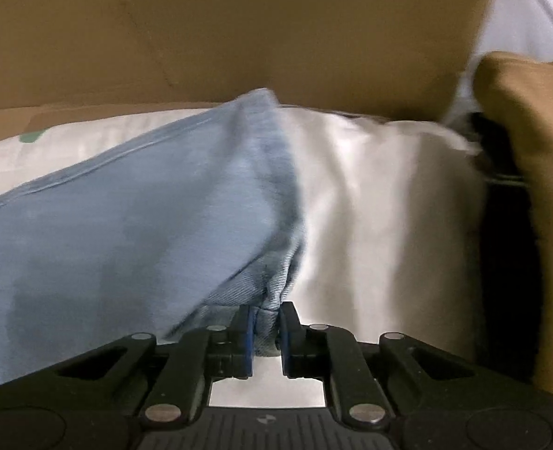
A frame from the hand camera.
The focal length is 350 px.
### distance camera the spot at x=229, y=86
26.2 centimeters, roughly.

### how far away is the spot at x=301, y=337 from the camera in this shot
That's 9.5 centimeters.

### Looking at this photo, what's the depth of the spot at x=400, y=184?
Maybe 20.6 centimeters.

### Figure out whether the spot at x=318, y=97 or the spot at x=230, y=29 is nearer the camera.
The spot at x=230, y=29 is closest.

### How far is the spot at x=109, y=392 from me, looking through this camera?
Roughly 5.6 centimeters.

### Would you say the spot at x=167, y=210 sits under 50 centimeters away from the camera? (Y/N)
Y

